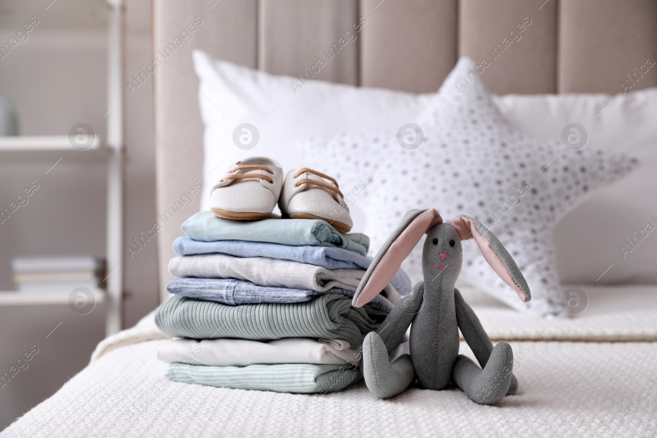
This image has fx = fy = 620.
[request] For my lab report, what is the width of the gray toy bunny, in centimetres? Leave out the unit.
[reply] 15.9
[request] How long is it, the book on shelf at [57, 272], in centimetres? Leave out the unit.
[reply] 17.9
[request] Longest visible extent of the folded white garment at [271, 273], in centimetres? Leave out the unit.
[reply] 21.9
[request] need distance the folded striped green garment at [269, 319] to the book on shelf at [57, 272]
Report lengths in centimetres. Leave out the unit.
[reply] 77.6
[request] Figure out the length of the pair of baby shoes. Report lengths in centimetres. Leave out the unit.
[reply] 13.5
